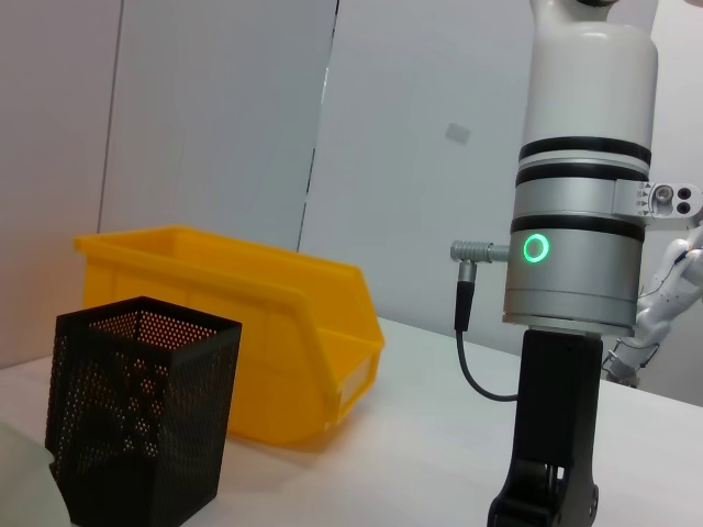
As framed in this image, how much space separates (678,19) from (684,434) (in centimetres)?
205.7

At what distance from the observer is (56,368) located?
1.148 ft

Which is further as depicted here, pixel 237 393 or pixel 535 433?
pixel 237 393

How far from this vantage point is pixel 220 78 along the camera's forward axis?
28.16 inches

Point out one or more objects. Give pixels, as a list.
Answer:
- black mesh pen holder (144,412)
- yellow trash can (243,318)

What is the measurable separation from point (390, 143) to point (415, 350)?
300 mm

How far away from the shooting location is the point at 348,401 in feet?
1.653

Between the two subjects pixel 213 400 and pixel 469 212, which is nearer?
pixel 213 400

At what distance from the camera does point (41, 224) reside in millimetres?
538

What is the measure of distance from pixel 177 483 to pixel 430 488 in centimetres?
18.8

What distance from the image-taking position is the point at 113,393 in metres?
0.340

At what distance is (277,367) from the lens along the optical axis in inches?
18.34

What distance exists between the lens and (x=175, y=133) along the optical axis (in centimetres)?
66.8

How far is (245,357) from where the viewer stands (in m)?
0.472

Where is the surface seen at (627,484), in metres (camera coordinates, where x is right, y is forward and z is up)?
(0.222, 0.529, -0.171)

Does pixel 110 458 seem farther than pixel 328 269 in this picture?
No

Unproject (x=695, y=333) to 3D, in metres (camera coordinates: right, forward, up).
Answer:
(1.149, 2.210, -0.219)

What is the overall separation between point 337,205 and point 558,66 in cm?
65.2
